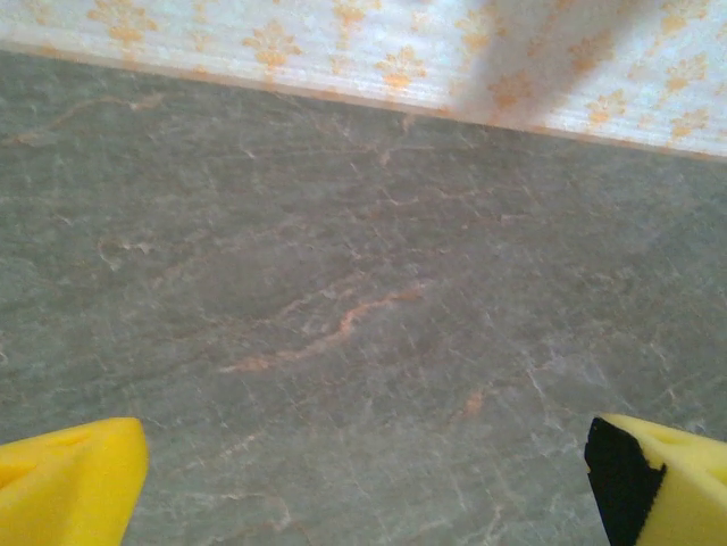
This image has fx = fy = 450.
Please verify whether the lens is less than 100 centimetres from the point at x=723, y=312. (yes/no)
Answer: Yes
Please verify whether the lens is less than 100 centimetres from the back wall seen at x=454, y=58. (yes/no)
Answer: Yes
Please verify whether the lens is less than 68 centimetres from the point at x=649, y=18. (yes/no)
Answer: Yes
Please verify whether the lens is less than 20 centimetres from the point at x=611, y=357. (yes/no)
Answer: No
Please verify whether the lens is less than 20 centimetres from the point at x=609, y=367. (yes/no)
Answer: No
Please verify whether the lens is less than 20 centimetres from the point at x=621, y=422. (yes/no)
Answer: Yes
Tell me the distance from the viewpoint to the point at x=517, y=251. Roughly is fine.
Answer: 44 centimetres
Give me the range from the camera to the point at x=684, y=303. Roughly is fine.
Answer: 46 centimetres
